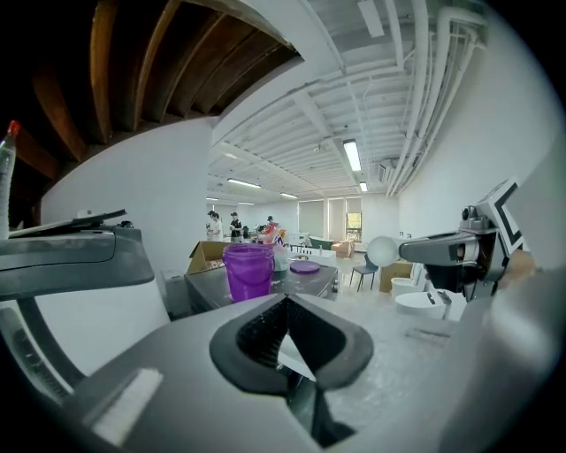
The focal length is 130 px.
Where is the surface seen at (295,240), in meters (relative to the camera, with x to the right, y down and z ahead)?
(0.450, 0.470, 4.913)

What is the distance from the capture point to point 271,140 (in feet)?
7.012

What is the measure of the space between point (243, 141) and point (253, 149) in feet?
1.117

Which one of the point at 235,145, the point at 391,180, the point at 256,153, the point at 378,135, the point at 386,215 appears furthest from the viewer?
the point at 386,215

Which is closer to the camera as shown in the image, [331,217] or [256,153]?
[256,153]

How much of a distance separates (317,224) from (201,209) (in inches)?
156.23

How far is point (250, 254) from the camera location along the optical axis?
0.350 meters

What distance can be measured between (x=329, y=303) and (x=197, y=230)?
1636 millimetres

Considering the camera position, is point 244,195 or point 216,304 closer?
point 216,304

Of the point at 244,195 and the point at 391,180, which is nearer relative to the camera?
the point at 391,180

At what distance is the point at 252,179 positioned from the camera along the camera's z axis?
404.2cm

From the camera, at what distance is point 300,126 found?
68.94 inches

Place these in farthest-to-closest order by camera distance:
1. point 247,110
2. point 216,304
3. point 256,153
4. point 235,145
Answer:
point 256,153, point 235,145, point 247,110, point 216,304

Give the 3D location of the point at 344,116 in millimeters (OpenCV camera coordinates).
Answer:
(847, -1554, 1447)

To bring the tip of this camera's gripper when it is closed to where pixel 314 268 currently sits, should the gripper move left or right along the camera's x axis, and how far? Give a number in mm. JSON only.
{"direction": "right", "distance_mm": 148}

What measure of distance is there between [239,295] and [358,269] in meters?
2.805

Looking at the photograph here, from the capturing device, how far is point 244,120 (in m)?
1.356

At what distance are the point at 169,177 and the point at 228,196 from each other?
325.3 cm

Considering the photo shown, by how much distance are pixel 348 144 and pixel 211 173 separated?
348.2 centimetres

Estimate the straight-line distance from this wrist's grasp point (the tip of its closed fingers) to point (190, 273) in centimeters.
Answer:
64.2

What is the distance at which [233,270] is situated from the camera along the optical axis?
0.348 meters

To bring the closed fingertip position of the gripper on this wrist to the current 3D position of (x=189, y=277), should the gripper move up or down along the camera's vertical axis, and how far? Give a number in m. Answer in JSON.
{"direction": "down", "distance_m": 0.169}

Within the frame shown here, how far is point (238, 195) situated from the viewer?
441.6 centimetres

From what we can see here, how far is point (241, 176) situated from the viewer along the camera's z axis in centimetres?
379.7

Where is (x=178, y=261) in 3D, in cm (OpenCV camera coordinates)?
(-111.9, 36.0, 118.0)

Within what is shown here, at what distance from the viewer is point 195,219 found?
1.348m

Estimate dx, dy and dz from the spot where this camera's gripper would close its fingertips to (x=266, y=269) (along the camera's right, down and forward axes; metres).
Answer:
(-0.059, 0.072, 0.276)
